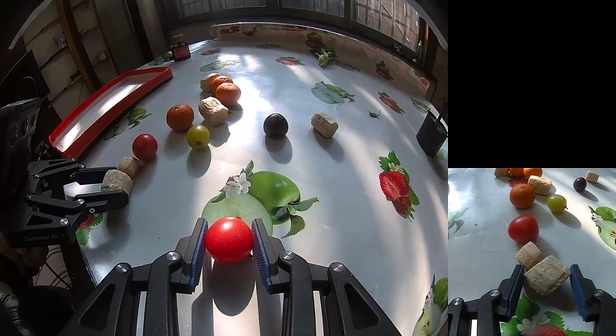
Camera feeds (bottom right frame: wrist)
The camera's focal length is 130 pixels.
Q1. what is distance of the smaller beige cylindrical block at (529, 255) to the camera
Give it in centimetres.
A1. 12.2 centimetres

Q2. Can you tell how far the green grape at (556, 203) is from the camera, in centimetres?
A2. 17.5 centimetres

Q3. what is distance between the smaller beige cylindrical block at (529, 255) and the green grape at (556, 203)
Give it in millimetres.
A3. 87 millimetres

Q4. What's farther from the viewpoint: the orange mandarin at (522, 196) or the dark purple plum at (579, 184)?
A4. the dark purple plum

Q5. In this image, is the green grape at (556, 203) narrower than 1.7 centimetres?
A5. no

